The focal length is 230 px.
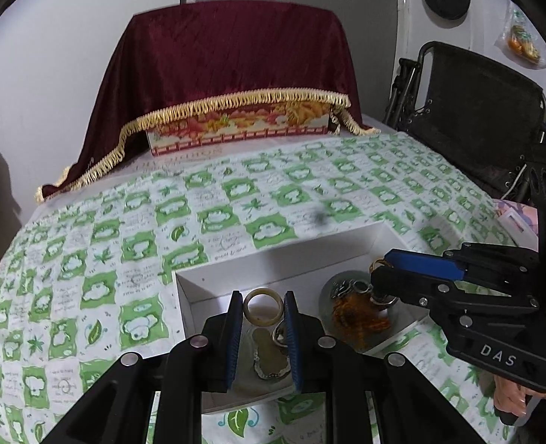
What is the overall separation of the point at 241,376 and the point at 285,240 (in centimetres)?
13.4

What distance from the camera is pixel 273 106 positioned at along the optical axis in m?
0.44

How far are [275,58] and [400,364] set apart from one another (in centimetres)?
48.0

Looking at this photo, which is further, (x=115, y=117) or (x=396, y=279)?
(x=115, y=117)

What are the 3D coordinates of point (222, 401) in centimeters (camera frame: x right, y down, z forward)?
(-3.3, 11.9, 11.6)

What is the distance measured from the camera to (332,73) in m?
0.40

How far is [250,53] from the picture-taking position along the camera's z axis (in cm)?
34.5

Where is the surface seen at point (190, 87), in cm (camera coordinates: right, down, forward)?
(-14.6, -24.9, 35.0)

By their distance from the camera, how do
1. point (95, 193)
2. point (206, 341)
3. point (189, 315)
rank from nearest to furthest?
point (206, 341)
point (189, 315)
point (95, 193)

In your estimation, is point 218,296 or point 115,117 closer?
point 218,296

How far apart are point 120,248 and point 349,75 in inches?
20.88

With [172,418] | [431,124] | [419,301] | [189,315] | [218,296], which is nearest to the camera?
[172,418]

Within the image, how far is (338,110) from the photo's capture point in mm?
498

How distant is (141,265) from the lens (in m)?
0.20

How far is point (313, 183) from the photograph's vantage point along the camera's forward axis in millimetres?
320

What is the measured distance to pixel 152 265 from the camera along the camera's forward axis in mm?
198

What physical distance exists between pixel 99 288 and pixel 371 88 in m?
0.95

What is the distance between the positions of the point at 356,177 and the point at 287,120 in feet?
0.71

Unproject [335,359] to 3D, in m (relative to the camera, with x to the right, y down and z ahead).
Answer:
(0.022, 0.046, 0.065)

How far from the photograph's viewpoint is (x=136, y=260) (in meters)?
0.20

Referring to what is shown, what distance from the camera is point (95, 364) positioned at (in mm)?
114

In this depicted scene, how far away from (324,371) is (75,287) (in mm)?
246

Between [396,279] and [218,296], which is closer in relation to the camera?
[396,279]
